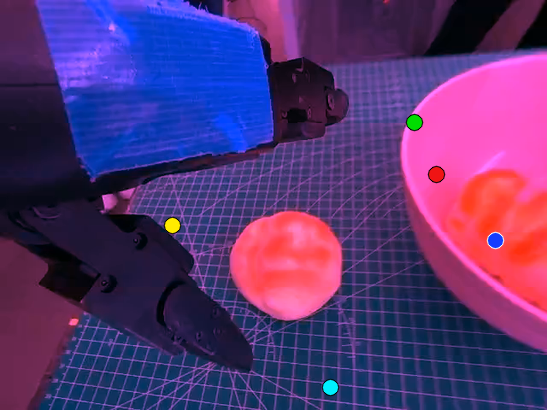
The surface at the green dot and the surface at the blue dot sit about 8.8 centimeters from each other.
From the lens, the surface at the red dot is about 25.2 centimeters away.
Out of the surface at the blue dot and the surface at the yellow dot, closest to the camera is the surface at the blue dot.
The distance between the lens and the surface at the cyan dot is 21.1 centimeters.
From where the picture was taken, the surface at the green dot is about 21.6 centimeters away.
